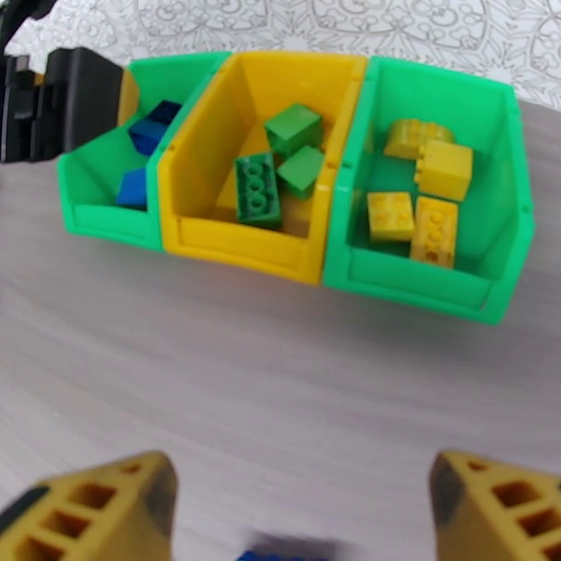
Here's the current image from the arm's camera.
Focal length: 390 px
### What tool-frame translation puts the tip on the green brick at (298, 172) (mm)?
left by 9 millimeters, up by 25 millimeters, forward by 247 millimeters

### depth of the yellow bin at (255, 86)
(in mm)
315 millimeters

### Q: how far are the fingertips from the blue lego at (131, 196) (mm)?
283 millimeters

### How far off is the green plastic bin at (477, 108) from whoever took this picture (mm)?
265 millimeters

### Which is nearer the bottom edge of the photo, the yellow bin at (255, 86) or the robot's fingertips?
the robot's fingertips

